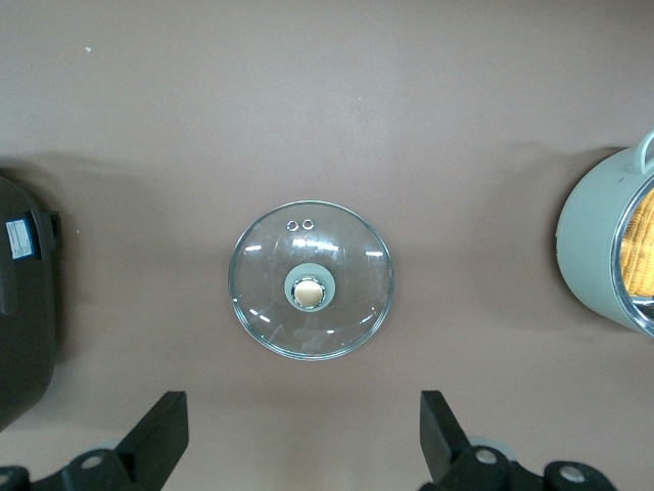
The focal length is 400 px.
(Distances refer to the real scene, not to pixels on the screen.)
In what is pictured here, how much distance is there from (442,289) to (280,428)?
1.110ft

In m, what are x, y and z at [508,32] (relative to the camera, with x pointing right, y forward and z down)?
(0.234, 0.516, -0.286)

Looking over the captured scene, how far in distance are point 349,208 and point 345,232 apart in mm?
36

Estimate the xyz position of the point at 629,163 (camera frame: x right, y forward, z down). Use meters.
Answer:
(0.353, 0.462, -0.102)

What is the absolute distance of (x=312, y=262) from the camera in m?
0.579

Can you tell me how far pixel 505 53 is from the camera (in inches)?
20.53

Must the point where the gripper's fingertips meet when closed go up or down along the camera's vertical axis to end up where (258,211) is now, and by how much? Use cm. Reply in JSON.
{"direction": "up", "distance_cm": 11.7}

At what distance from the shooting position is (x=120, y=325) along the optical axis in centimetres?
59.9

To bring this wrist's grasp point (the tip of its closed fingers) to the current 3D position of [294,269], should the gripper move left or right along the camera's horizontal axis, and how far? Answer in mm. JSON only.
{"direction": "left", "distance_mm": 40}

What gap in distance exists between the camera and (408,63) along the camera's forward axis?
0.524 meters

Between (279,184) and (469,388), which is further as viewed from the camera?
(469,388)

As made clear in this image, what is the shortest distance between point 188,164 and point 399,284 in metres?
0.347

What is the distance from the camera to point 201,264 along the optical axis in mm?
580

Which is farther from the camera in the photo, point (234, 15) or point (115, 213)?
point (115, 213)

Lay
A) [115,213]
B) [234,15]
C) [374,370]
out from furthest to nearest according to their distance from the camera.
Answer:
[374,370], [115,213], [234,15]

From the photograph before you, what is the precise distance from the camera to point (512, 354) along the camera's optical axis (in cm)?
60.8

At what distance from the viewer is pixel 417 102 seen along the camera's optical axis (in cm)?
53.4

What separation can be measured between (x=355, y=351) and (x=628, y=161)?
435 millimetres

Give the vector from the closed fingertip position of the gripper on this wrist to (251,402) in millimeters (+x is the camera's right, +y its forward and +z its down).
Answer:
(-114, 460, 179)

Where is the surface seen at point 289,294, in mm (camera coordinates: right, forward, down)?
(-57, 559, 62)

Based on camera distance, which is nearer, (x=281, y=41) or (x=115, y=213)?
(x=281, y=41)

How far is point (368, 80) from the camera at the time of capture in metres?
0.528

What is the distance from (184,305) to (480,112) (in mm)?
506

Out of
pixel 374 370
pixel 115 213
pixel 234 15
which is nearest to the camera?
pixel 234 15

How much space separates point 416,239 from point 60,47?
0.546 m

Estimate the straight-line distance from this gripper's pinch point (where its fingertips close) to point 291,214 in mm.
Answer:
419

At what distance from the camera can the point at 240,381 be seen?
617mm
